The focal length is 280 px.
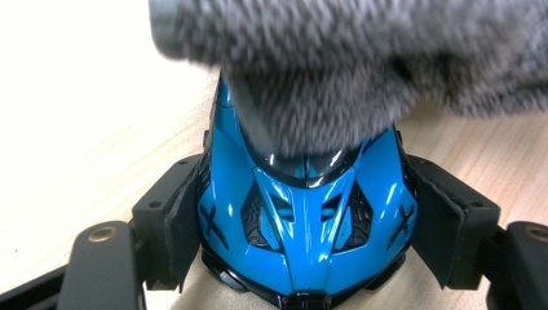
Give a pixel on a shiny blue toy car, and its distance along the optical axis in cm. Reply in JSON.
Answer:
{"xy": [304, 213], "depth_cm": 6.9}

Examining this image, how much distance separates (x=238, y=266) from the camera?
70 mm

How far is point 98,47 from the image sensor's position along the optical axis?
15.2 centimetres

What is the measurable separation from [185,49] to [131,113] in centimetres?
8.3

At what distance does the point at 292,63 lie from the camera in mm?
64

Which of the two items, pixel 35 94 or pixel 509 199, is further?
pixel 35 94

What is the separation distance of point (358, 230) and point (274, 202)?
22 mm

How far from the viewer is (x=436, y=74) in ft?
0.26

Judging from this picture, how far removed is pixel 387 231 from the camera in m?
0.07

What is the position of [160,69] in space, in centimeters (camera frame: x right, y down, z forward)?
(-5.8, -4.4, 14.4)

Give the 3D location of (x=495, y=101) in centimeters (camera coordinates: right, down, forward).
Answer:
(6.7, -1.6, 8.4)

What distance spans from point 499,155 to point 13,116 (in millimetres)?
219

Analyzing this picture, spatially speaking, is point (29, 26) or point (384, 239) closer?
point (384, 239)

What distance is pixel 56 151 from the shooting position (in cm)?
12.0

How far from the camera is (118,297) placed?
4.5 cm

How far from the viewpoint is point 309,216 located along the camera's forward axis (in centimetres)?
6.8

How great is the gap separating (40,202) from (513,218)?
0.18 meters
